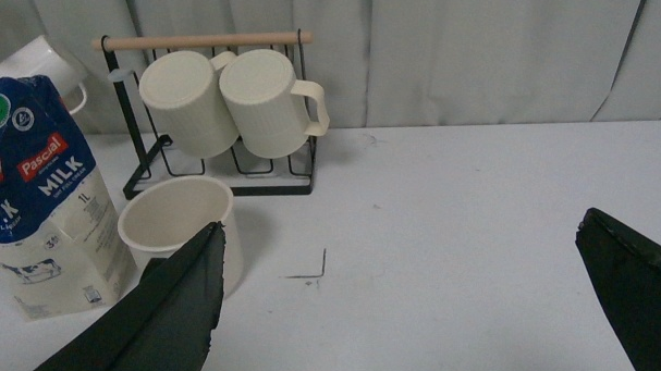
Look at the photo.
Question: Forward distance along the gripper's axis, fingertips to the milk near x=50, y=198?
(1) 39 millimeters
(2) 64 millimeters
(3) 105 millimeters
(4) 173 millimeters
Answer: 4

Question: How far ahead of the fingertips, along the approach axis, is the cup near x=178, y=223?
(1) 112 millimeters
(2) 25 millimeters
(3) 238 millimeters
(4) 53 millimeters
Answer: 3

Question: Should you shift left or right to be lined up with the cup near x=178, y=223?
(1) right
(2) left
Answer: 2

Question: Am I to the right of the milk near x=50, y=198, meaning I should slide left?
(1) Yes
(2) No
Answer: 1

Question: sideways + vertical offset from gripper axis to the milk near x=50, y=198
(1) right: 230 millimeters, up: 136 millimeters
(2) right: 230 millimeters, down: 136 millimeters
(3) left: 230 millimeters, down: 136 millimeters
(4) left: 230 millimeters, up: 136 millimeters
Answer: 3

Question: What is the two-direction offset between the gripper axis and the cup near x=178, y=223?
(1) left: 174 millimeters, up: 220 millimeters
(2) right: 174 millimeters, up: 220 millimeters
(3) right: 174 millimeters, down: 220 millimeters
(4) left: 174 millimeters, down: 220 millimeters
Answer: 4

